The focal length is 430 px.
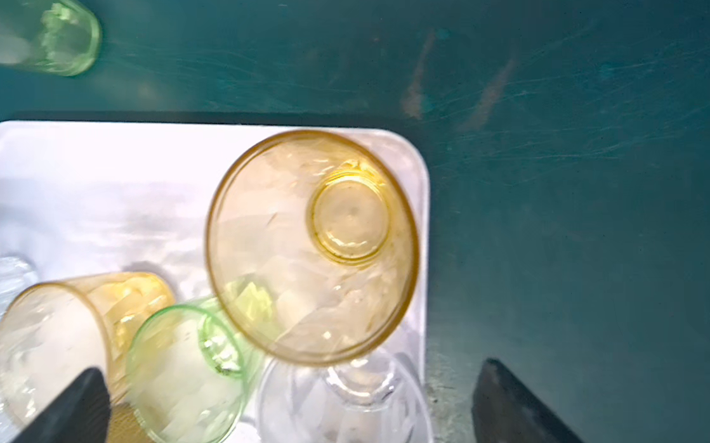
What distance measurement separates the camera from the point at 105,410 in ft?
0.32

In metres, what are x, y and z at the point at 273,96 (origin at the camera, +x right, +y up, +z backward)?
(-0.061, 0.088, -0.305)

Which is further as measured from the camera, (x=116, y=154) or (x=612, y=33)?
(x=116, y=154)

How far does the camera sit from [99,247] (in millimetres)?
329

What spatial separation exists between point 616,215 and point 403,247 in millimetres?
183

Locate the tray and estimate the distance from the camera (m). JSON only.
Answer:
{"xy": [77, 189], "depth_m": 0.327}

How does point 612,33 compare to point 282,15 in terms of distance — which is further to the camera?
point 282,15

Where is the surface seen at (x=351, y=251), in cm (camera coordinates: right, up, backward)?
(-0.3, -0.9, -17.1)

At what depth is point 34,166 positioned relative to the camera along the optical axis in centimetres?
33.1

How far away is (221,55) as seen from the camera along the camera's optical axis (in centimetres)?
30.7

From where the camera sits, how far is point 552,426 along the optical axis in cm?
8.8

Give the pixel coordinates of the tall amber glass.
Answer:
(312,249)

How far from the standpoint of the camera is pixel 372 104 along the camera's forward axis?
0.30 metres

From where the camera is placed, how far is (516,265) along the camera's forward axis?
11.64 inches

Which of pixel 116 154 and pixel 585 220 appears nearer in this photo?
pixel 585 220

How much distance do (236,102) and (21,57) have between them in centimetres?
16.1

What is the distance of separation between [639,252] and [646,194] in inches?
1.25

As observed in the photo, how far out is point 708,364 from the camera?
28.9cm

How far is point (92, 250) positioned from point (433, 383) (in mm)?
273
